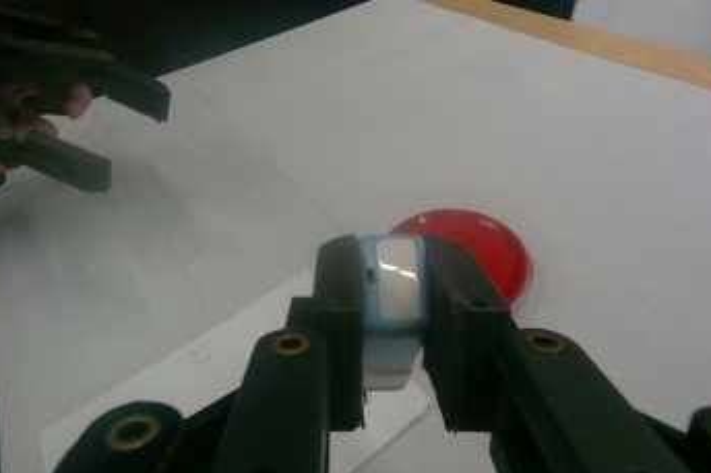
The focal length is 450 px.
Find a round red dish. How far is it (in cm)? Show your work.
Position in the image: (466, 226)
Edge pixels: (423, 213), (527, 276)
Size in pixels = sqrt((527 - 423)**2 + (276 - 213)**2) = 122 px
Physical size ~ 6.7 cm
Distance from the camera = focal length * physical size / size in pixels = 450 * 6.7 / 122 = 24.7 cm
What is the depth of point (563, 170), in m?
0.293
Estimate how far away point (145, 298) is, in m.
0.259
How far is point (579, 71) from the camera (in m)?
0.380
